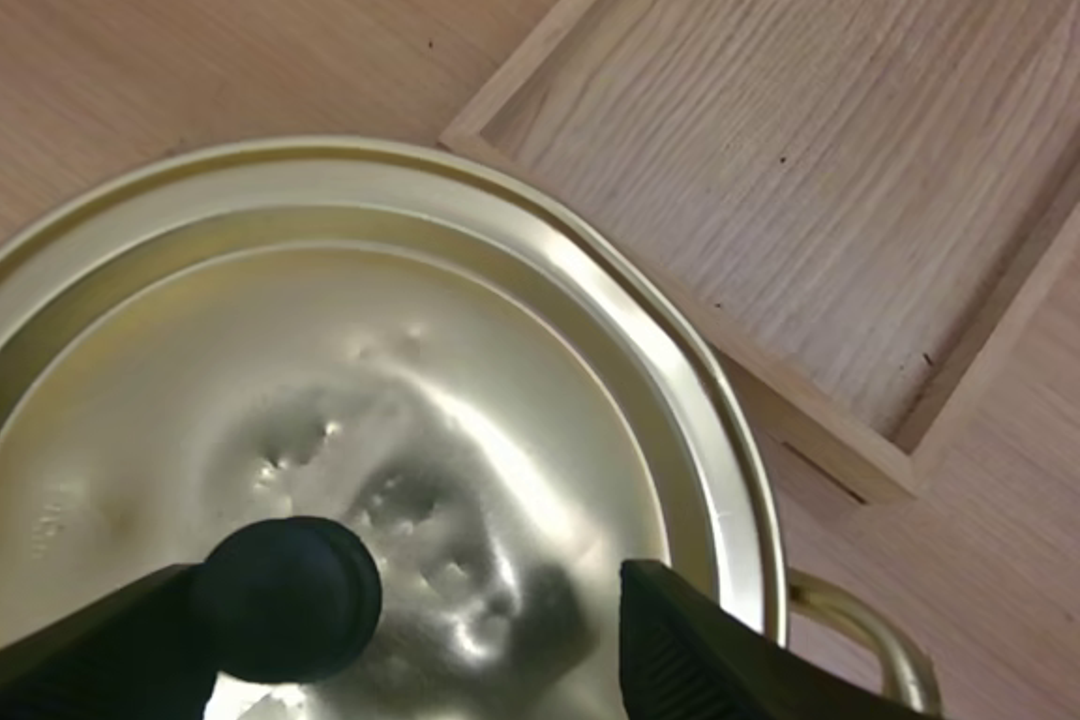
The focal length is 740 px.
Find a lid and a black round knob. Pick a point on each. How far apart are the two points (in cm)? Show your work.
Lid: at (443, 375), depth: about 13.9 cm
Black round knob: at (291, 600), depth: about 10.4 cm
Gap across the image: about 3.9 cm
Depth gap = 13.9 - 10.4 = 3.5 cm
Distance = sqrt(gap across the image^2 + depth gap^2) = sqrt(3.9^2 + 3.5^2) = 5.2 cm
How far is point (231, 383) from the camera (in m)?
0.136
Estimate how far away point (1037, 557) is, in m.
0.212
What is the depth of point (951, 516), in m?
0.213
